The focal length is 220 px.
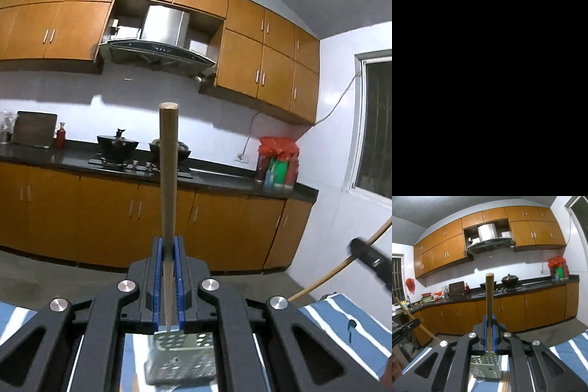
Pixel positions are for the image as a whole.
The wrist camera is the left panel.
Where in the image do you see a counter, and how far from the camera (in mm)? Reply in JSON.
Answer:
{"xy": [95, 169], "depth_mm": 1234}

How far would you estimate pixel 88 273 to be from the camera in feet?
4.518

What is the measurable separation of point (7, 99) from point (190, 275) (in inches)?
89.02

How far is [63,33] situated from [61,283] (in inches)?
70.09

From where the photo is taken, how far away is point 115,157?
4.772 feet

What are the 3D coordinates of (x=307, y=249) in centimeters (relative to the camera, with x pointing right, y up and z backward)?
(106.7, -51.1, -185.5)

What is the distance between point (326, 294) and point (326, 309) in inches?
50.03

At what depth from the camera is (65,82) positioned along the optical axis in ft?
4.790

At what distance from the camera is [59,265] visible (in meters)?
1.335

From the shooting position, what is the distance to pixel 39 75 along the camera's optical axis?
4.447ft

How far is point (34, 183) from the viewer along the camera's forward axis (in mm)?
1124

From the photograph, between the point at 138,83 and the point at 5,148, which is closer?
the point at 5,148

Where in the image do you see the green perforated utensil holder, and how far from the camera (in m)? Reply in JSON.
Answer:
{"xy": [181, 362], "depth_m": 0.258}

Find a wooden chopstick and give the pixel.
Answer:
(168, 177)

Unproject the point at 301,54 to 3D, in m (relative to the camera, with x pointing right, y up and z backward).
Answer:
(1.090, 1.348, -1.643)

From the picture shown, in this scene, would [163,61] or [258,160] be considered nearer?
[163,61]

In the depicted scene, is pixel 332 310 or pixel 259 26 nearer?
pixel 332 310

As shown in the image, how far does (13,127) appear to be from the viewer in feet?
4.414

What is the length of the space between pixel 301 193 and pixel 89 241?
6.047 feet

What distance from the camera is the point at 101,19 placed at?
1.101 metres
